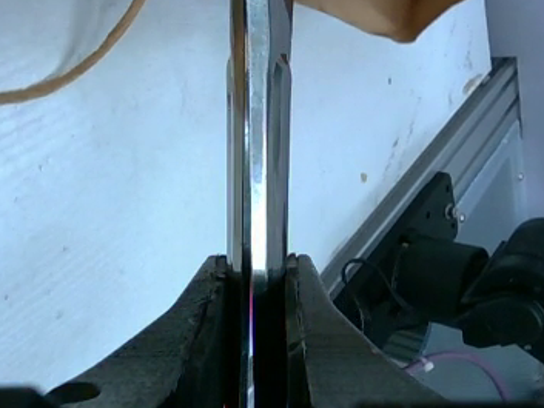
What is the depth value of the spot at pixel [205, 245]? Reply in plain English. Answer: 319 mm from the camera.
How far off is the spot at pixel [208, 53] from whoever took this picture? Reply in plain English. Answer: 299 mm, roughly.
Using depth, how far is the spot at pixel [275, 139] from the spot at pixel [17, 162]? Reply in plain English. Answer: Estimated: 151 mm.
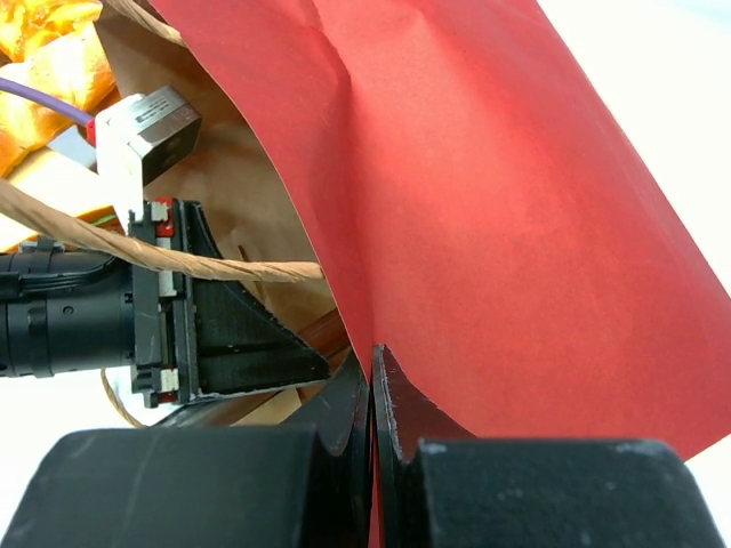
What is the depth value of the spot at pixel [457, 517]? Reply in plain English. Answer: 31 mm from the camera.
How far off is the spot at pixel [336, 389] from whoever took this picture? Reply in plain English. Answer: 103 mm, roughly.
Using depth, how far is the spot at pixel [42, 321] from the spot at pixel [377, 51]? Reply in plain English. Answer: Estimated: 198 mm.
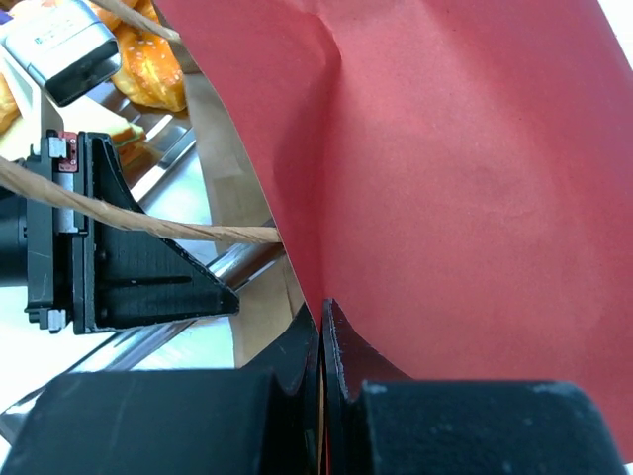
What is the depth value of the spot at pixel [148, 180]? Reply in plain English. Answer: 336 mm from the camera.
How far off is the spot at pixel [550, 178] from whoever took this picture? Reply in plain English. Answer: 238 mm, roughly.
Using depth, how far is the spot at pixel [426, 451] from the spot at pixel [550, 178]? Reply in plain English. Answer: Estimated: 252 mm.
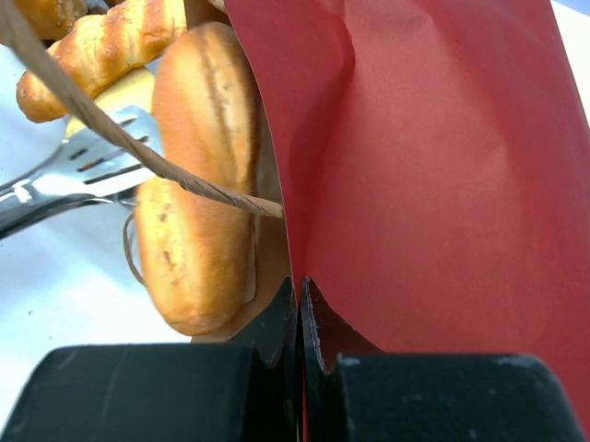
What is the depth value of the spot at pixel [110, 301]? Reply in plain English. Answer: 332 mm from the camera.
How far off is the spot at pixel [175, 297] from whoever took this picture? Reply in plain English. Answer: 212 mm, roughly.
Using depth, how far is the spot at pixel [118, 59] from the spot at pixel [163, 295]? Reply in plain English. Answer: Estimated: 228 mm.
